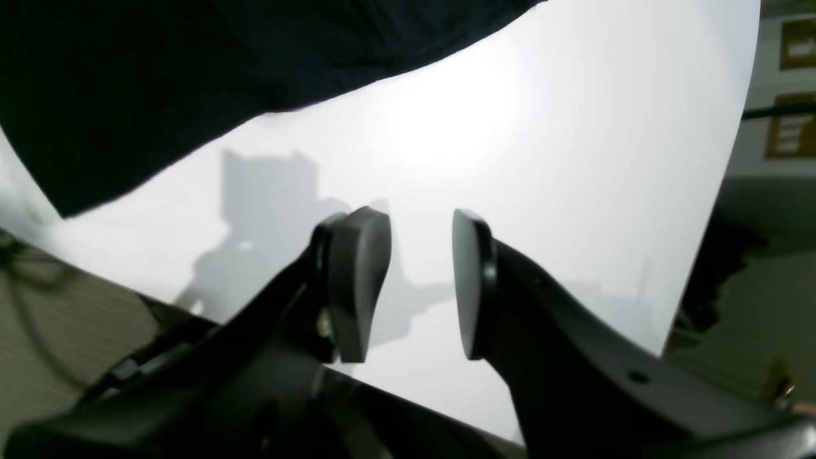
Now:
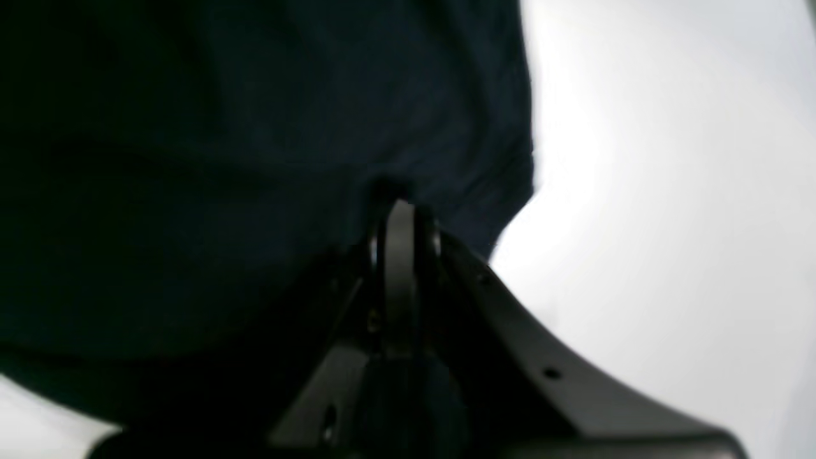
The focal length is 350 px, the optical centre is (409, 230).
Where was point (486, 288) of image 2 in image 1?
on the gripper
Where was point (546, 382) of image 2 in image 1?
on the gripper
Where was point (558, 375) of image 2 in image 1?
on the gripper
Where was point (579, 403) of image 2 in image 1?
on the gripper
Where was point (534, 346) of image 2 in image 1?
on the gripper
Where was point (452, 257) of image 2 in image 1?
on the gripper
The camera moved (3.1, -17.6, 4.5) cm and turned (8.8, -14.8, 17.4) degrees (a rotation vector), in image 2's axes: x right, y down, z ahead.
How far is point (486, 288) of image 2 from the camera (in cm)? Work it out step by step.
Same point in image 1: it moves with the camera, so can't triangulate
Depth by eye ≈ 7.5 cm
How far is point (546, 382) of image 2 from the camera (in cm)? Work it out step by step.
Same point in image 1: it moves with the camera, so can't triangulate
Depth by eye ≈ 5.2 cm
